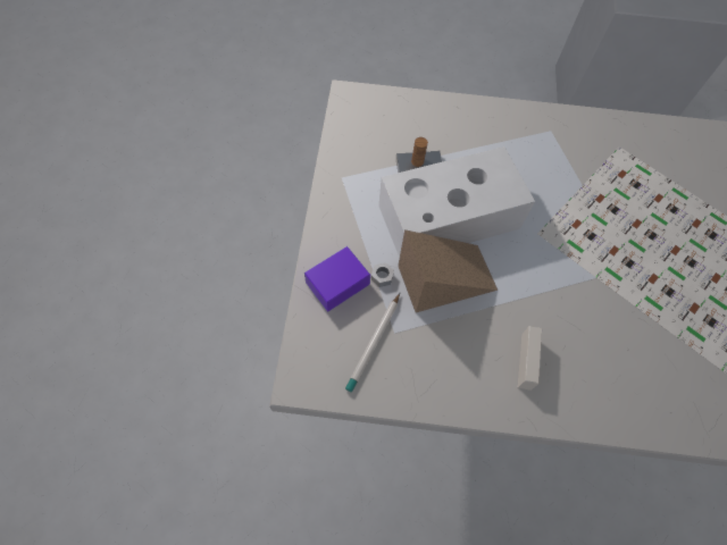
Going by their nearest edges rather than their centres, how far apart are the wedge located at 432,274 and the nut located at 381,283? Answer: About 0.4 inches
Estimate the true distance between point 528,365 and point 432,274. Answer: About 5.9 inches
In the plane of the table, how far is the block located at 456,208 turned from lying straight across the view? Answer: About 18°
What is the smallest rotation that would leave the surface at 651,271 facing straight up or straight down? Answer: About 0°
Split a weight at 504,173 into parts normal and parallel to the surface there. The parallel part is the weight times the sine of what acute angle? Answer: About 0°
